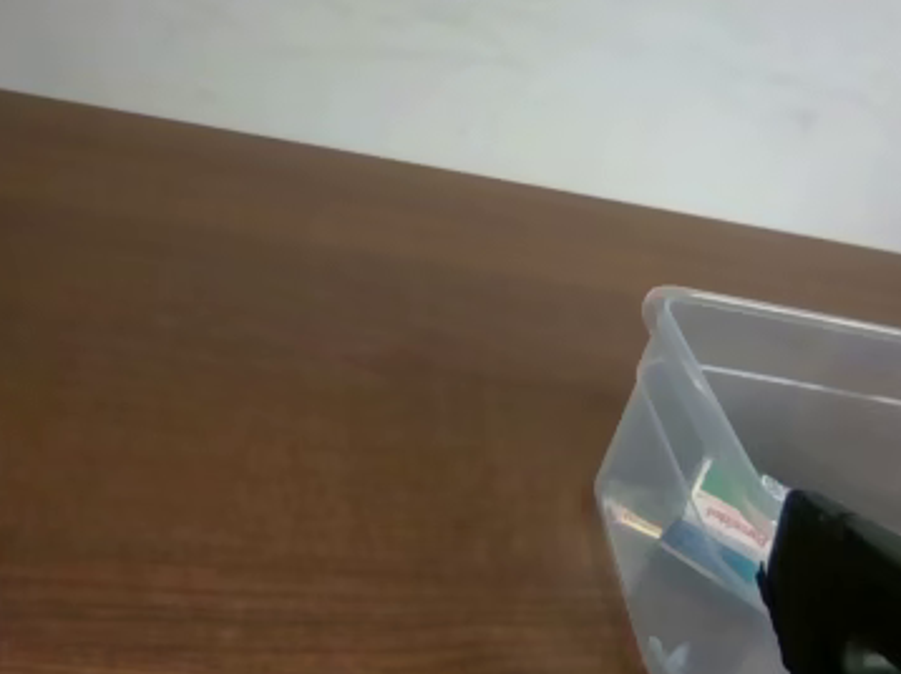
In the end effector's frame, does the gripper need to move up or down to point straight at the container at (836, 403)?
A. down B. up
A

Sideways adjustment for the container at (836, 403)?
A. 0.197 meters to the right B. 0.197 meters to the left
A

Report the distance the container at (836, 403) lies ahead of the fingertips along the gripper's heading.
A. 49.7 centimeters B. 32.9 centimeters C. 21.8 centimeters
C

